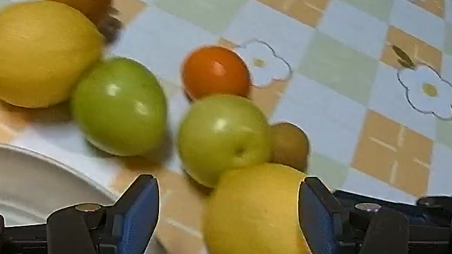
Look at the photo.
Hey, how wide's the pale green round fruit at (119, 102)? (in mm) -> 46 mm.
